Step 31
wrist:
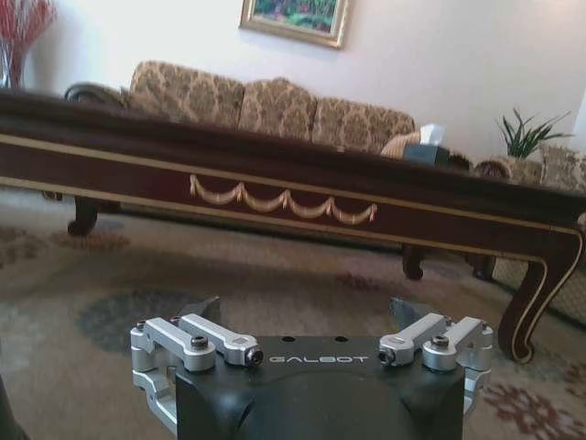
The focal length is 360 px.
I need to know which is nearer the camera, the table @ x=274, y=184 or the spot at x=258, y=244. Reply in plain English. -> Of the table @ x=274, y=184 and the spot at x=258, y=244, the one in front from the camera's view is the table @ x=274, y=184.
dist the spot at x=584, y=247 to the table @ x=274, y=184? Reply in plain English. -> The Euclidean distance from the spot at x=584, y=247 to the table @ x=274, y=184 measures 876mm.
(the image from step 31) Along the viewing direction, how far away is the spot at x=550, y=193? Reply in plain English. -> The camera depth at the spot at x=550, y=193 is 903mm.
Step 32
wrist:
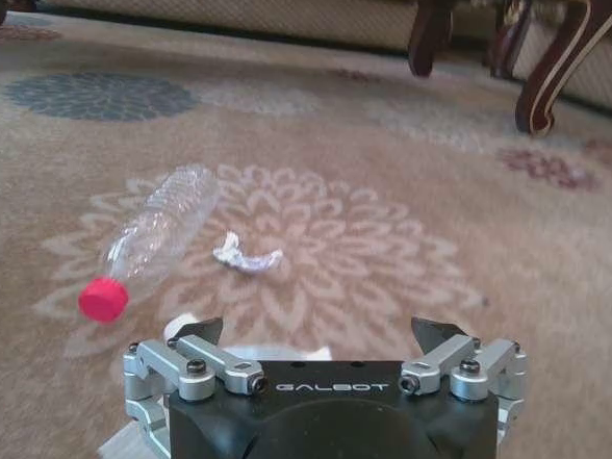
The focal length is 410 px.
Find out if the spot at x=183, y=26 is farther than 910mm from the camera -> Yes.
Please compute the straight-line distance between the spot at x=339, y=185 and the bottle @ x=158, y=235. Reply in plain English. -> The distance separating the spot at x=339, y=185 and the bottle @ x=158, y=235 is roughly 323mm.
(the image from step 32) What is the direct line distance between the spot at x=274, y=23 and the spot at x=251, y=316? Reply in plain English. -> The direct distance between the spot at x=274, y=23 and the spot at x=251, y=316 works out to 1766mm.
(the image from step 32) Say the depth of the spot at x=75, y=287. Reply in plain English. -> From where the picture was taken, the spot at x=75, y=287 is about 349mm away.
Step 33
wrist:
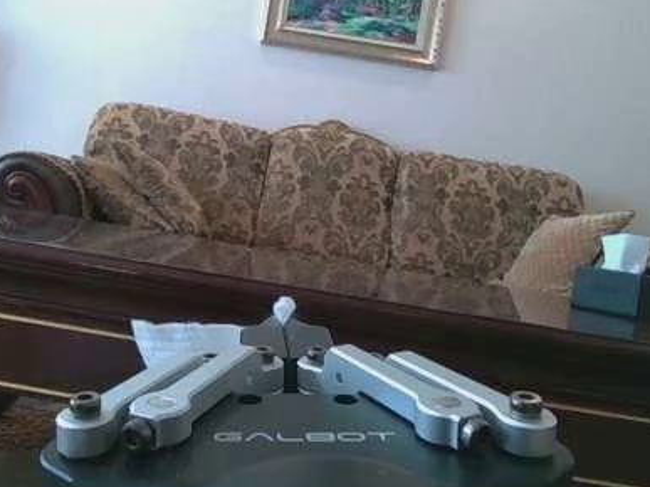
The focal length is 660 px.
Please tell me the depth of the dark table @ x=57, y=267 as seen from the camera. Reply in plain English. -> The camera is separated from the dark table @ x=57, y=267 by 835mm.
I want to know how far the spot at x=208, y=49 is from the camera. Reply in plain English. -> The depth of the spot at x=208, y=49 is 2881mm.
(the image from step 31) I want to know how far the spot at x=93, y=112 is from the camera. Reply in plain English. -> Measured from the camera, the spot at x=93, y=112 is 744mm away.
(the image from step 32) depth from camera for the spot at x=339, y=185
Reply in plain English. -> The spot at x=339, y=185 sits 614mm from the camera.
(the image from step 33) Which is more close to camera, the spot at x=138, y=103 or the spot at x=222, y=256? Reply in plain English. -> Between the spot at x=222, y=256 and the spot at x=138, y=103, the nearer to the camera turns out to be the spot at x=222, y=256.
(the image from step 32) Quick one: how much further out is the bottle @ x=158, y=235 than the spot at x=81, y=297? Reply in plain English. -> Seen from the camera, the bottle @ x=158, y=235 lies further off than the spot at x=81, y=297 by about 68mm.
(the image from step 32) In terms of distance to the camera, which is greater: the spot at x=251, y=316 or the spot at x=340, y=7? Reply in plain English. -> Comparing the spot at x=251, y=316 with the spot at x=340, y=7, the object at greater depth is the spot at x=340, y=7.
